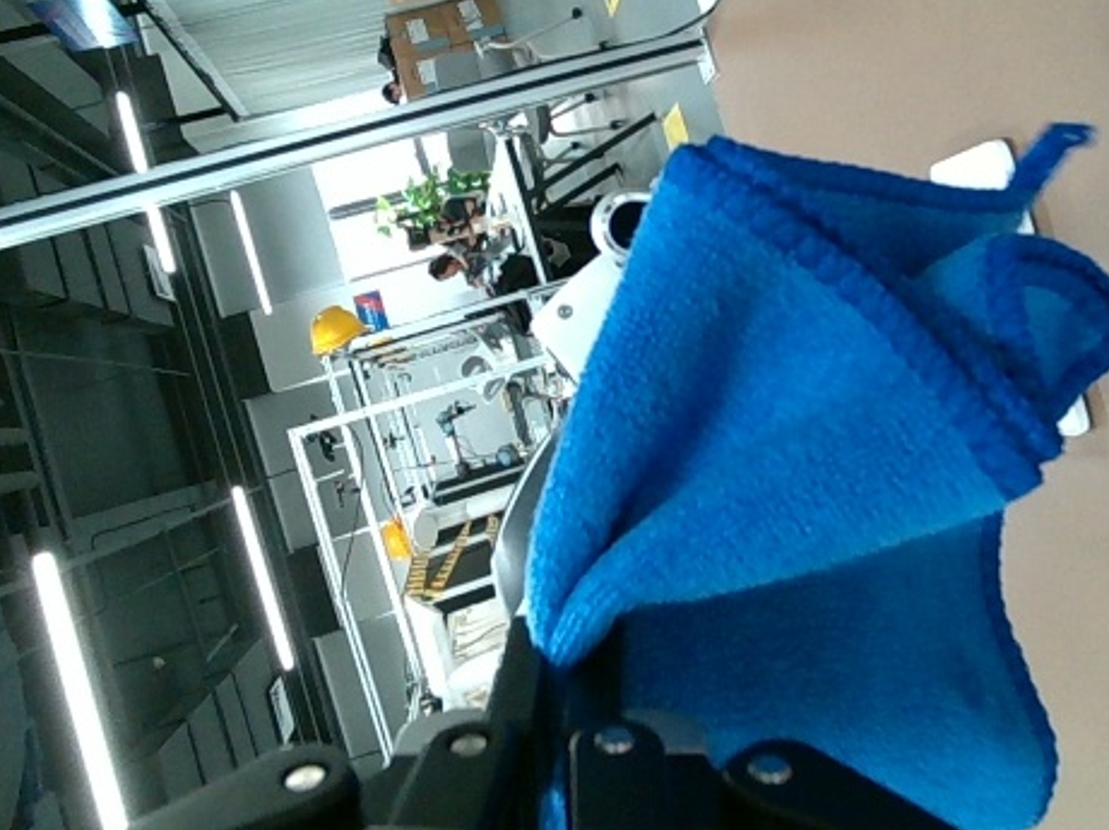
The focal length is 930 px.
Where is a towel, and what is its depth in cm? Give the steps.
Position in the image: (838, 366)
Opposite edges: (576, 404), (1038, 483)
Apparent size = √((1038 − 576)² + (483 − 404)²) = 469 px
Real size ≈ 7.6 cm
Distance = focal length × real size ÷ apparent size = 930 × 7.6 ÷ 469 = 15.1 cm
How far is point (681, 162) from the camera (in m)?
0.152
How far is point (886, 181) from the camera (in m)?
0.160
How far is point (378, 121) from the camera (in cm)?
120.1
